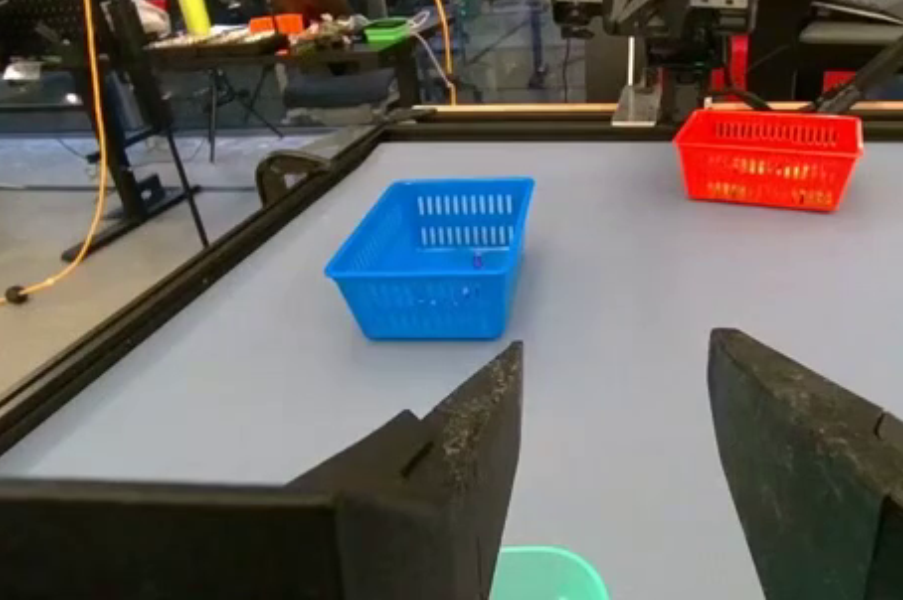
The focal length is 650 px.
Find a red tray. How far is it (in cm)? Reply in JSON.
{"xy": [764, 159], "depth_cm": 53.1}
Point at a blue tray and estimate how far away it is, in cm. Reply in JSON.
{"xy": [442, 285], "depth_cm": 37.5}
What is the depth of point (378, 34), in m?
2.035
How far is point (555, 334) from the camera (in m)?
0.407
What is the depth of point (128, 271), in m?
2.359
